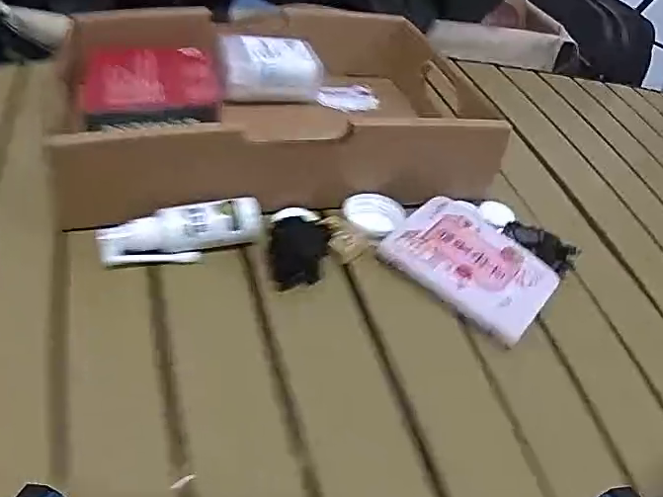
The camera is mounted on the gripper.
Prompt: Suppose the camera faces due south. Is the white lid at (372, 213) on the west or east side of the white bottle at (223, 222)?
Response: west

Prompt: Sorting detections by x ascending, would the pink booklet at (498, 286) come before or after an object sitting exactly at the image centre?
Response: after

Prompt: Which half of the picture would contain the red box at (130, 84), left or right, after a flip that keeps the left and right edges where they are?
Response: left

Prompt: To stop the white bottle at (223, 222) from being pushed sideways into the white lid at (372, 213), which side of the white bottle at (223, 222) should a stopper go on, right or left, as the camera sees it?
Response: right

